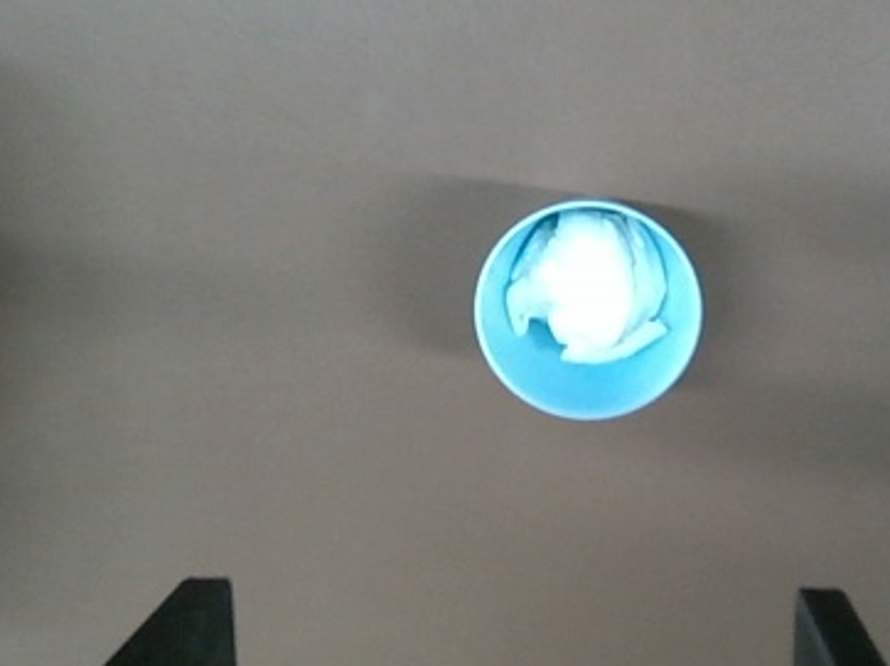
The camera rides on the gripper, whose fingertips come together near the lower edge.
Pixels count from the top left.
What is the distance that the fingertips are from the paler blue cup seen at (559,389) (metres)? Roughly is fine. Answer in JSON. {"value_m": 0.18}
